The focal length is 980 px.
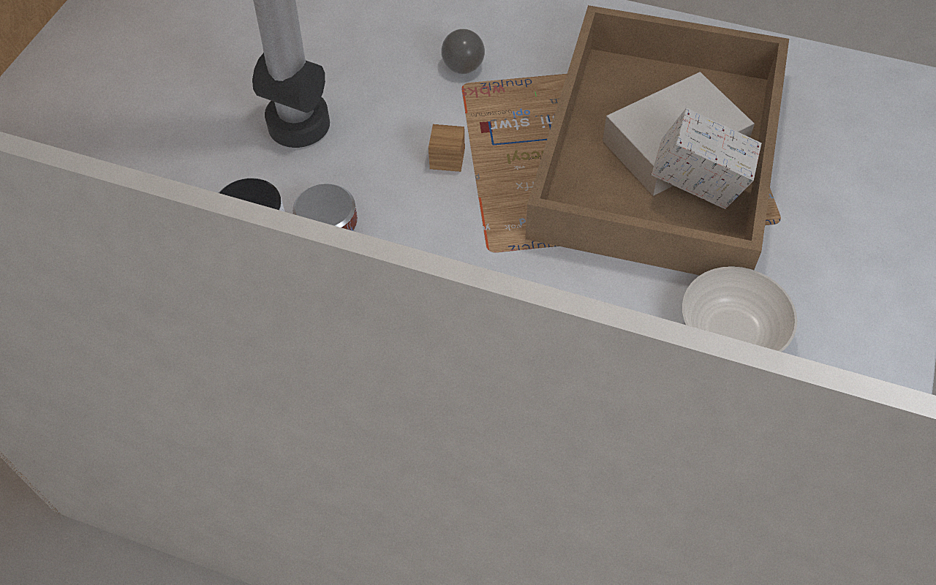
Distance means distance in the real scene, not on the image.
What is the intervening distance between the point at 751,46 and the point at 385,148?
22.09 inches

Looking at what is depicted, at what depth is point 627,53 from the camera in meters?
1.52

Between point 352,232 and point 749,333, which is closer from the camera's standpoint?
point 352,232

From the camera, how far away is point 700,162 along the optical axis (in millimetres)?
1261

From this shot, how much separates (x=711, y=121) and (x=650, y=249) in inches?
7.38

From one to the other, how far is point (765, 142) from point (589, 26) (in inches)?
12.72

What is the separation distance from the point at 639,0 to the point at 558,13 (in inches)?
57.01

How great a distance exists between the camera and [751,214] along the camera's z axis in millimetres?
1297

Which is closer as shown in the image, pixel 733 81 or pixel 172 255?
pixel 172 255

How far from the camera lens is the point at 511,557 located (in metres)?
1.28

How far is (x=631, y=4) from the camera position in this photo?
5.223 feet

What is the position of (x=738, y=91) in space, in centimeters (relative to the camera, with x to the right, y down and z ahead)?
(40.9, -30.4, 147.4)

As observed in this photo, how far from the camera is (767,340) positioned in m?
1.22

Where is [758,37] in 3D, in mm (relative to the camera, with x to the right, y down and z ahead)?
(427, -374, 1434)

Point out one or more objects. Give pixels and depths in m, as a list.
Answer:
- can [327, 205]: 1.321 m
- bowl [741, 307]: 1.256 m

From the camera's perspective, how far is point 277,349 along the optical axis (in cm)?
101.2

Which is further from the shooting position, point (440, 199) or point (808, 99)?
point (808, 99)

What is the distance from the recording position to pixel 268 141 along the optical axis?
4.709ft
